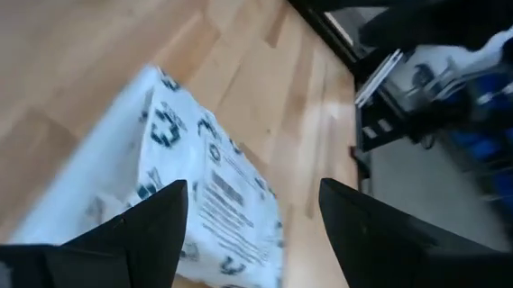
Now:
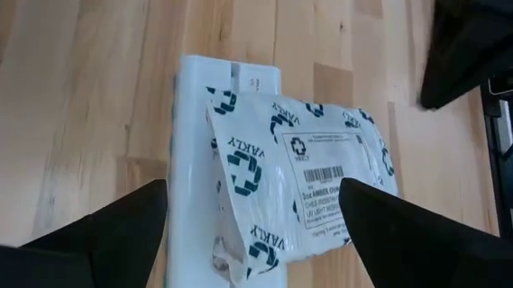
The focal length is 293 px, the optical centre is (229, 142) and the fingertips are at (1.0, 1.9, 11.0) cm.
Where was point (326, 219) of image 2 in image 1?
[218, 224]
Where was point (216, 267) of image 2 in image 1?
[89, 211]
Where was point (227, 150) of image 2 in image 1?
[158, 106]
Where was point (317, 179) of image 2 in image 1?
[222, 188]
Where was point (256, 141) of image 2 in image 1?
[183, 119]
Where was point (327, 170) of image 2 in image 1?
[232, 190]
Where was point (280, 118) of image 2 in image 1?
[208, 125]
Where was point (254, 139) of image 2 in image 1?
[182, 117]
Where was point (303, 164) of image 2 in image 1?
[214, 166]
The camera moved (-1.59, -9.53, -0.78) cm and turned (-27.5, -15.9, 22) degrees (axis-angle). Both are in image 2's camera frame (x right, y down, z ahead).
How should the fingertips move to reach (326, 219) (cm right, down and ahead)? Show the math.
Match in image 1: (218, 224)
Lens distortion: small
Corrected for the turn = (218, 224) rotated by (27.5, 15.9, -22) degrees = (305, 65)
Shift in y = 65 - 219 = -154 px
Pixels from centre = 65 - 142 = -77 px
Depth = (focal length * move down - pixels from centre * move ahead) / shift = (293 * (-9.53) - (-77) * (-0.78)) / (-154) = (-2792.29 - 60.06) / (-154) = -2852.35 / (-154) = 18.5 cm
Right of the camera = (x - centre x) * depth / focal length = (326 - 229) * 18.5 / 293 = 6.1 cm
Down from the camera = (y - centre y) * depth / focal length = (219 - 142) * 18.5 / 293 = 4.9 cm
Offset = (right, down, depth) - fingertips = (6.1, 4.9, 18.5) - (1.0, 1.9, 11.0) = (5.1, 3.0, 7.5) cm
Would the fingertips close on that exact spot? no
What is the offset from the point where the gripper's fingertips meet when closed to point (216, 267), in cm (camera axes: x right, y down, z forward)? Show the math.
Match in image 1: (89, 211)
Lens distortion: small
Corrected for the turn = (89, 211) rotated by (27.5, 15.9, -22) degrees = (187, 99)
Shift in y = 99 - 267 = -168 px
Pixels from centre = 99 - 142 = -43 px
Depth = (focal length * move down - pixels from centre * move ahead) / shift = (293 * (-9.53) - (-43) * (-0.78)) / (-168) = (-2792.29 - 33.54) / (-168) = -2825.83 / (-168) = 16.8 cm
Right of the camera = (x - centre x) * depth / focal length = (216 - 229) * 16.8 / 293 = -0.7 cm
Down from the camera = (y - centre y) * depth / focal length = (267 - 142) * 16.8 / 293 = 7.2 cm
Offset = (right, down, depth) - fingertips = (-0.7, 7.2, 16.8) - (1.0, 1.9, 11.0) = (-1.7, 5.3, 5.8) cm
Would the fingertips close on that exact spot? no
